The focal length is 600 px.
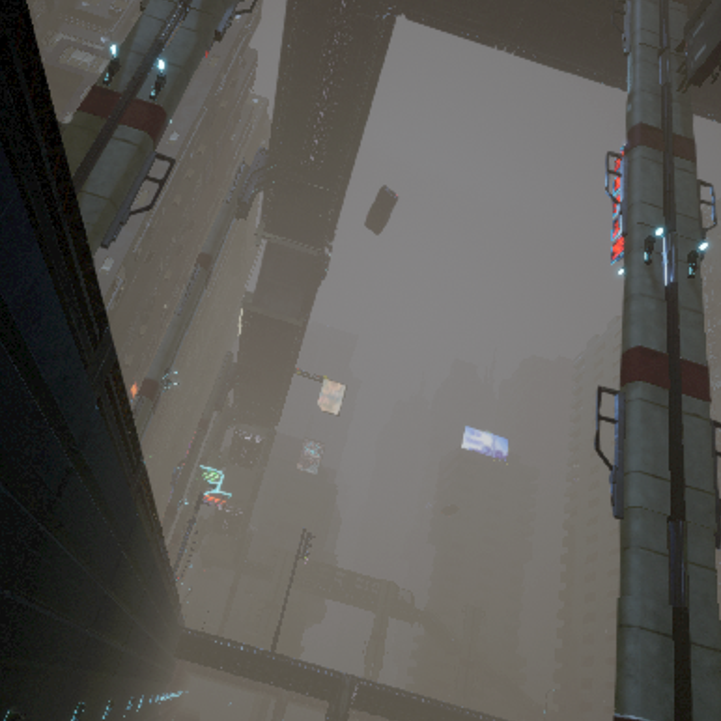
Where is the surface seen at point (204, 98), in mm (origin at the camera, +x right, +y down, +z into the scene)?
(-11822, -19310, 45486)

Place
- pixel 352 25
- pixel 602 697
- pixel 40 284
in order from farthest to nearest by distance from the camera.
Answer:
pixel 602 697 → pixel 352 25 → pixel 40 284

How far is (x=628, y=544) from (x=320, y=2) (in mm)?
30367

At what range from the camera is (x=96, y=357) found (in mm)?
9088

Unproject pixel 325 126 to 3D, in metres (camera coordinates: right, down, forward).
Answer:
(-2.35, -14.30, 38.34)

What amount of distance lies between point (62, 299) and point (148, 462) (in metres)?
65.9

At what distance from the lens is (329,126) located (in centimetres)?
3839

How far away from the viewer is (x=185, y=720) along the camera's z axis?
7215cm

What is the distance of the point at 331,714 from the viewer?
42.6 m

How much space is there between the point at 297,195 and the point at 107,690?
3501 cm

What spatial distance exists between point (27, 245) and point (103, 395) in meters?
5.21

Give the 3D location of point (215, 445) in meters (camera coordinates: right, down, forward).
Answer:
(-17.07, 10.06, 67.78)

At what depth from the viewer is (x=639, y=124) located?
2128 cm

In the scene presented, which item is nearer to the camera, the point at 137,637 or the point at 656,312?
the point at 656,312

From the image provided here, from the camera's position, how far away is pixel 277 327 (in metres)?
53.6

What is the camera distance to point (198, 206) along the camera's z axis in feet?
183

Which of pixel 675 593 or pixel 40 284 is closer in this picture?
pixel 40 284

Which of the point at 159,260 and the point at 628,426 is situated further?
the point at 159,260

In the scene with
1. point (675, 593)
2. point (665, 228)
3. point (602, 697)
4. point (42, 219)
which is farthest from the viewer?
point (602, 697)

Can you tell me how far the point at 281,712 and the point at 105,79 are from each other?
73.3 meters

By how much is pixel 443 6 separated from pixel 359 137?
972cm

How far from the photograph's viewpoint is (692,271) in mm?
18301

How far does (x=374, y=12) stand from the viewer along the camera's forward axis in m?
33.0
